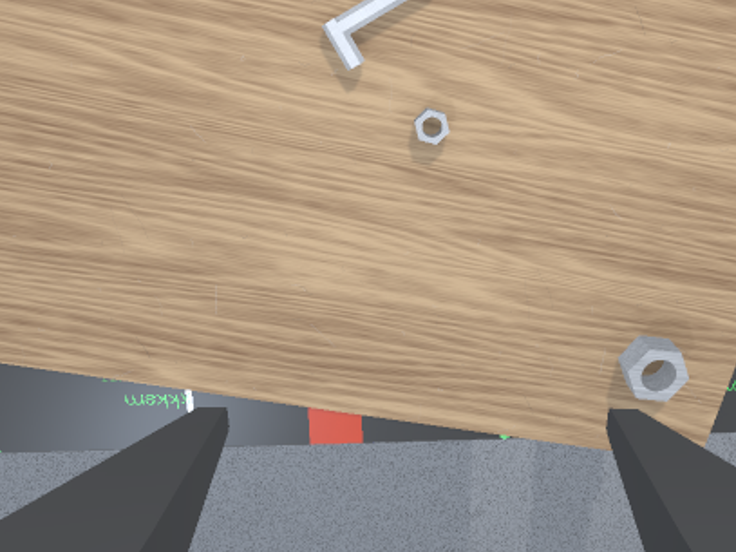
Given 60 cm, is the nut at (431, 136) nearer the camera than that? Yes.
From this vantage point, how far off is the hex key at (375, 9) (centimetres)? 29.7 cm.
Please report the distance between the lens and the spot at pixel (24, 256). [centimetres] 36.0 cm.
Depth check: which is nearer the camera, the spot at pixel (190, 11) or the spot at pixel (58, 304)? The spot at pixel (190, 11).
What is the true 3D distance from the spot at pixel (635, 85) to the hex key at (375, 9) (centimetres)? 14.0 cm.
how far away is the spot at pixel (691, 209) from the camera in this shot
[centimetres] 33.8 cm.
